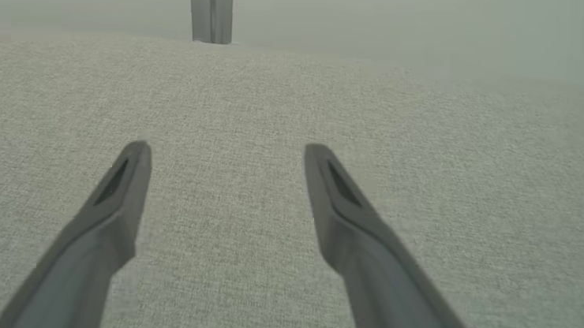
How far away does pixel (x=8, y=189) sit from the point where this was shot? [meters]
The camera is 0.209 m from pixel (x=8, y=189).
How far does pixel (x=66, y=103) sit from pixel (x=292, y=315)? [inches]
Around 8.9 in.
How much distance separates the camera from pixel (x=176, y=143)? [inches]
Somewhere near 10.3 in.
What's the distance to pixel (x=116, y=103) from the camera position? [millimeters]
Roughly 286 mm from the viewpoint.
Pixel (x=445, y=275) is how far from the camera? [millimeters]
Somewhere near 225 mm.
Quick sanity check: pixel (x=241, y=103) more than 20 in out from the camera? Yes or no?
no
